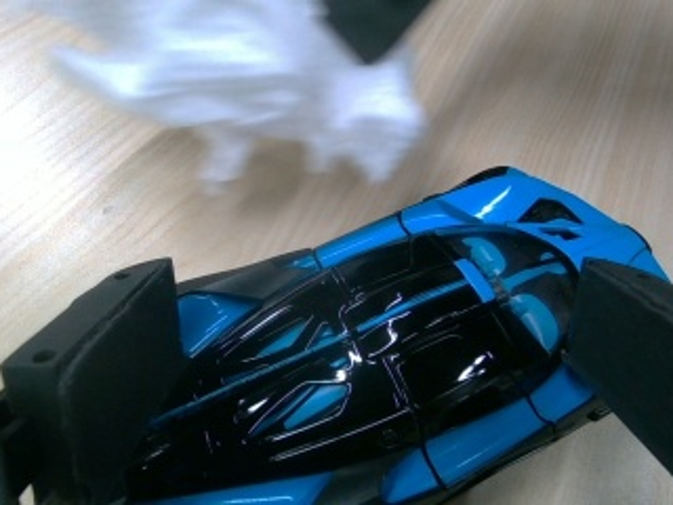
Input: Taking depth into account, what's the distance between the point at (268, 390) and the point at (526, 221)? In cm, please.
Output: 7.1 centimetres
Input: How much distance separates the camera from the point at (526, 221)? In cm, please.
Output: 10.9 centimetres
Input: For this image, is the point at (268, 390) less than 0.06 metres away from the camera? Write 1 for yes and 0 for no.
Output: 0
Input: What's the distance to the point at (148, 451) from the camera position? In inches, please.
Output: 2.9 inches
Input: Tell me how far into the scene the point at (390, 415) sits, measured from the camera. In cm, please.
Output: 8.0 centimetres
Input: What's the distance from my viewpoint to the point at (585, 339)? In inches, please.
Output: 3.2 inches
